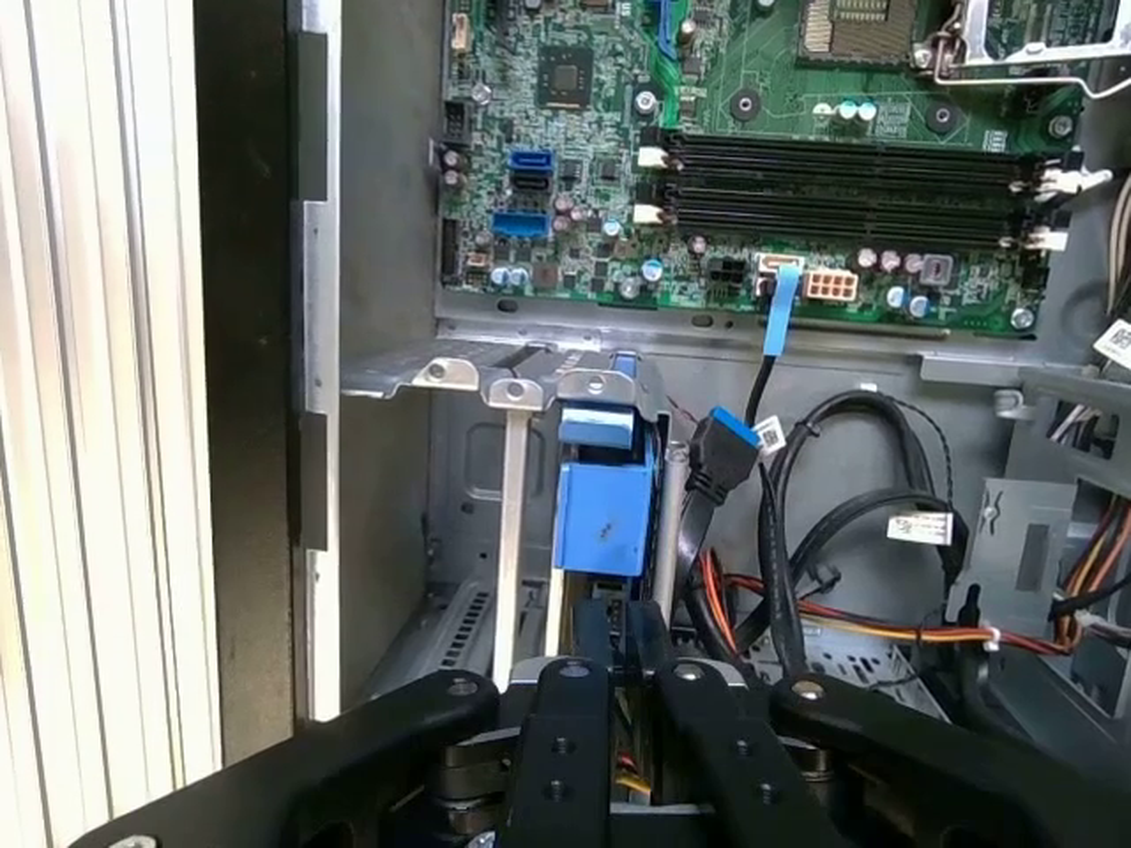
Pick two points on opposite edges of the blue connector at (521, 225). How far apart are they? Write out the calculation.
Physical size ≈ 2.4 cm
Edge pixels: (492, 225), (548, 225)
Size in pixels = 548 - 492 = 56 px
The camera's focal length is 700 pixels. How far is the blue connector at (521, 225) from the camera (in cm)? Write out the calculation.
Depth = focal length · physical size / size in pixels = 700 · 2.4 / 56 = 30.0 cm
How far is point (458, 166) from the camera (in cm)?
28.6
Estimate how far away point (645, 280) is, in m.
0.291
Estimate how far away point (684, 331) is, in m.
0.305
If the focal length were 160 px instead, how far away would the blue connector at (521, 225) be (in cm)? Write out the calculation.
Depth = focal length · physical size / size in pixels = 160 · 2.4 / 56 = 6.9 cm
